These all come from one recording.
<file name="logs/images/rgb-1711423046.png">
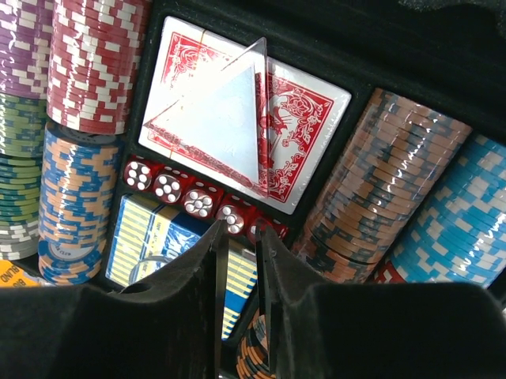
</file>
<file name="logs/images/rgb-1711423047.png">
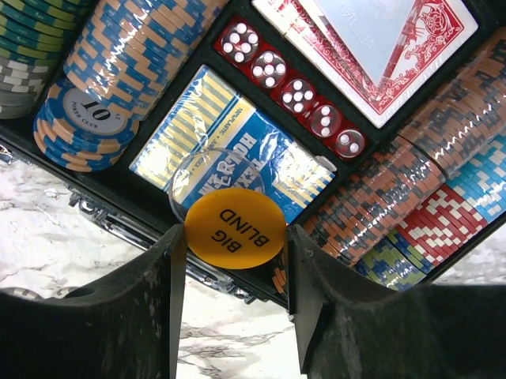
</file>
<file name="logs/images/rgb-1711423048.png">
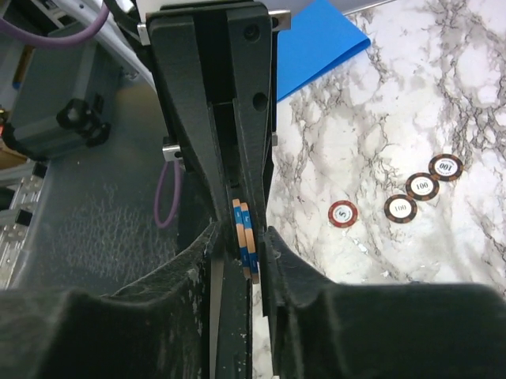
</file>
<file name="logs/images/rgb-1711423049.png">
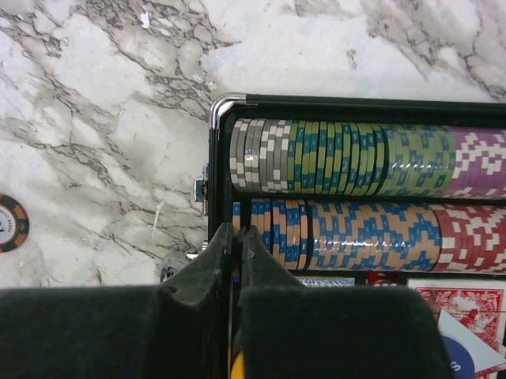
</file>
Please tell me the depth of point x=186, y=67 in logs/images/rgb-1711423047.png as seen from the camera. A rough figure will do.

0.14m

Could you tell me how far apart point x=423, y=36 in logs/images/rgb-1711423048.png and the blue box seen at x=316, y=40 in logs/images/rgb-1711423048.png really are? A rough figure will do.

0.18m

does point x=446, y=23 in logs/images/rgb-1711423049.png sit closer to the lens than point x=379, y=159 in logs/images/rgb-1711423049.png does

no

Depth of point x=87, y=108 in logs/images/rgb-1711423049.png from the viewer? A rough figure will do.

0.19m

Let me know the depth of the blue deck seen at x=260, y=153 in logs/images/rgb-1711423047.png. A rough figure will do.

0.16m

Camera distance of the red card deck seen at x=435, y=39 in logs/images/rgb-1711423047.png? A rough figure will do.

0.15m

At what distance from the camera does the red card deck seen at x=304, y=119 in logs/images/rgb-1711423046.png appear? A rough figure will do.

0.14m

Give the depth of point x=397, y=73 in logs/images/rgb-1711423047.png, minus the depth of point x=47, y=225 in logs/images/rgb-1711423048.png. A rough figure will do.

-0.49m

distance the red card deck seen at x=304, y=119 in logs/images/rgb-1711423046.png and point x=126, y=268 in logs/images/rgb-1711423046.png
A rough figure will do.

0.14m

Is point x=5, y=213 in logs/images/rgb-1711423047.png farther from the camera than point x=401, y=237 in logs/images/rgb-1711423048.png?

no

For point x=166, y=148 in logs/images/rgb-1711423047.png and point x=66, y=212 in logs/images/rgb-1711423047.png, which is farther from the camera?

point x=66, y=212 in logs/images/rgb-1711423047.png

